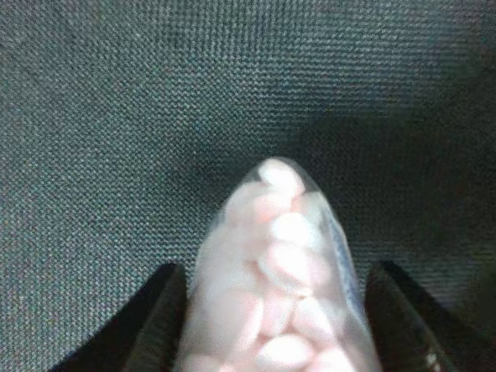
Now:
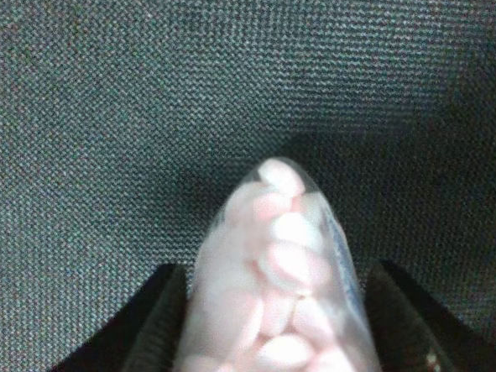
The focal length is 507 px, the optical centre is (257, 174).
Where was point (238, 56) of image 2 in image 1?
[218, 69]
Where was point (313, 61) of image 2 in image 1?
[284, 72]
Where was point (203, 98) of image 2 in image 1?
[187, 107]
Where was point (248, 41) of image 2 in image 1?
[226, 55]
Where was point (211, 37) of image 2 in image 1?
[193, 53]
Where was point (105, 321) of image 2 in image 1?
[102, 314]
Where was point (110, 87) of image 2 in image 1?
[103, 99]
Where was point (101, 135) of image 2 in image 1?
[95, 142]
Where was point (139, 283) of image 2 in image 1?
[133, 277]
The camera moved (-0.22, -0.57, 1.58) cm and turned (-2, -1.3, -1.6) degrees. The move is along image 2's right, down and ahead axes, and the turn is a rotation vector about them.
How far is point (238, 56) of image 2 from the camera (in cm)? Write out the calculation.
Match in image 1: (218, 69)
Lens distortion: small
With the camera's turn undone = (218, 69) rotated by (2, 1.3, 1.6) degrees = (233, 50)
Disparity in y = 50 - 56 = -6 px, too small to triangulate
Depth by eye: about 13.2 cm
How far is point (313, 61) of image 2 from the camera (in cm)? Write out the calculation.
Match in image 1: (284, 72)
Lens distortion: small
With the camera's turn undone = (284, 72) rotated by (2, 1.3, 1.6) degrees = (299, 54)
Disparity in x = 299 - 313 = -14 px
Pixels from centre = 299 - 257 = 42 px
Depth = (focal length * move right - pixels from centre * move ahead) / disparity = (507 * (-0.22) - 42 * 1.58) / (-14) = (-111.54 - 66.36) / (-14) = -177.9 / (-14) = 12.7 cm
